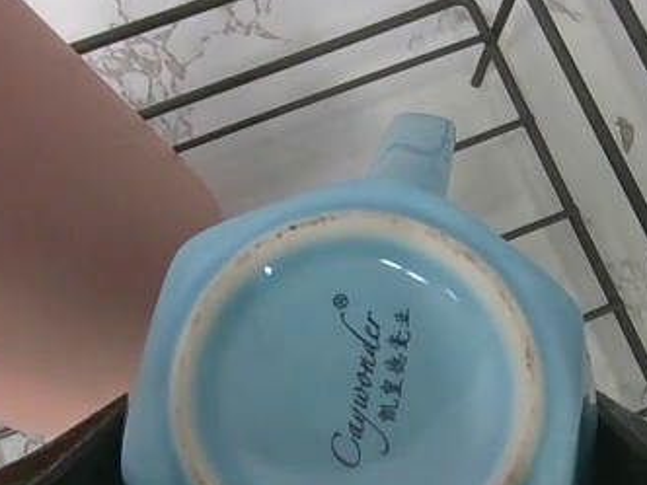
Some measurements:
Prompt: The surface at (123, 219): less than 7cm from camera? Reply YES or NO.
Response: NO

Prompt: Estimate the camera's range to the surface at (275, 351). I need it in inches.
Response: That's 3.9in.

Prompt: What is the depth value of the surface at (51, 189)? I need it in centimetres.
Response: About 11.9cm.

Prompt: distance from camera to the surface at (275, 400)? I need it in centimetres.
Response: Approximately 9.7cm.

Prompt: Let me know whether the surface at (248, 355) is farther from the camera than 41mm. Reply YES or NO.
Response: YES

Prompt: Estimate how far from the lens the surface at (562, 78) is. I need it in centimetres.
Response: It's 25.1cm away.

